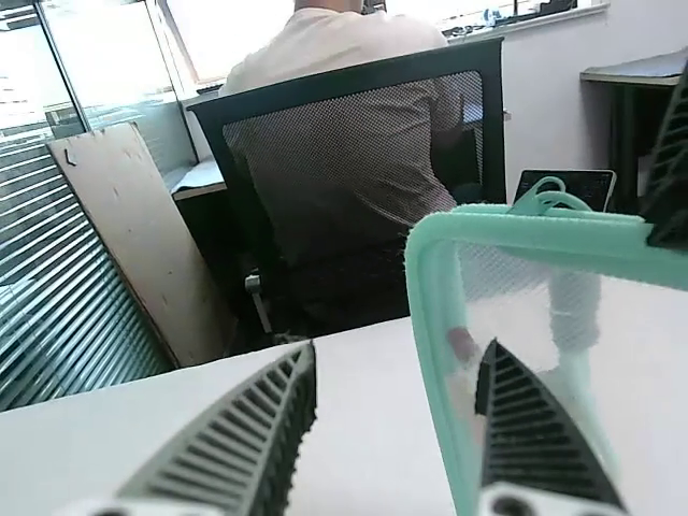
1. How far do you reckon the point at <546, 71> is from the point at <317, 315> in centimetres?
about 170.5 centimeters
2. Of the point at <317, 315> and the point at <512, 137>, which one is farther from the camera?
the point at <512, 137>
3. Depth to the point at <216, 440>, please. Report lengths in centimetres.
about 9.3 centimeters
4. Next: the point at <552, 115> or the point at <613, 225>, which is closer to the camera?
the point at <613, 225>
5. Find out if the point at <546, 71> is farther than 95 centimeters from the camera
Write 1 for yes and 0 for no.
1
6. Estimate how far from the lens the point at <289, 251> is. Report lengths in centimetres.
about 80.8 centimeters
